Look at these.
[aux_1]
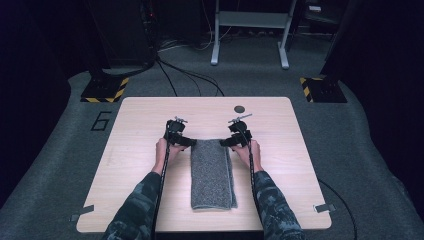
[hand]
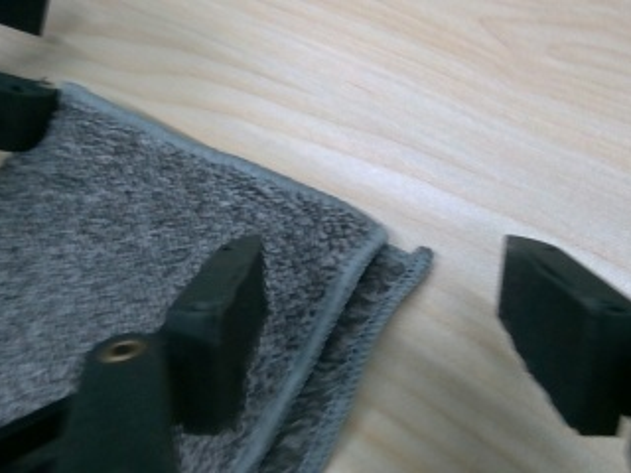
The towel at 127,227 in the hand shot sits 137mm from the camera.
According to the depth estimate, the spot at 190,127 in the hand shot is 163mm from the camera.
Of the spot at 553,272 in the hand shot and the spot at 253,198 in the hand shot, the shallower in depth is the spot at 553,272 in the hand shot.
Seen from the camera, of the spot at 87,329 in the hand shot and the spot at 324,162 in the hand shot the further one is the spot at 324,162 in the hand shot.
